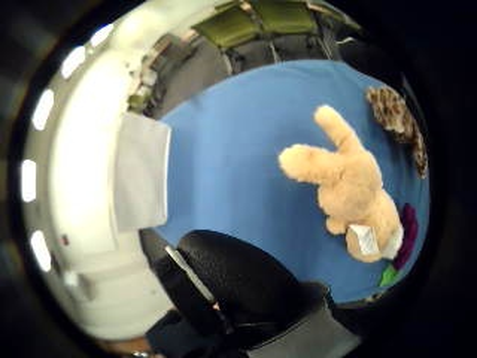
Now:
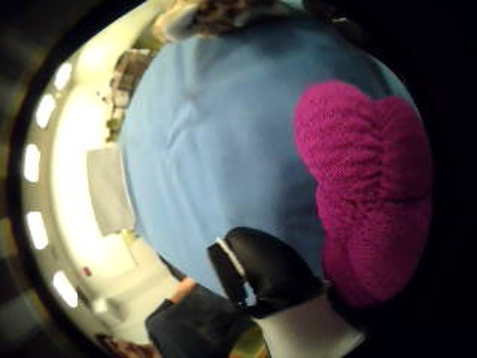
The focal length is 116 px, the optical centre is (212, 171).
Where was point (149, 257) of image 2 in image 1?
[129, 243]
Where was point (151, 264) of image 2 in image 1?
[131, 252]
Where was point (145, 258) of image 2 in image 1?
[124, 244]
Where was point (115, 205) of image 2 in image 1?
[149, 197]
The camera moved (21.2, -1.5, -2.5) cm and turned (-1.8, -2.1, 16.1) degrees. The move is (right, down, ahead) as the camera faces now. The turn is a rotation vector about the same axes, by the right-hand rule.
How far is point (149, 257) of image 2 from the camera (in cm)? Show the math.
Same point in image 1: (129, 243)
Lens distortion: too large to triangulate
Estimated depth ≈ 225.2 cm
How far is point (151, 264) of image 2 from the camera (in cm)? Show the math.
Same point in image 1: (131, 252)
Lens distortion: too large to triangulate
Estimated depth ≈ 218.7 cm
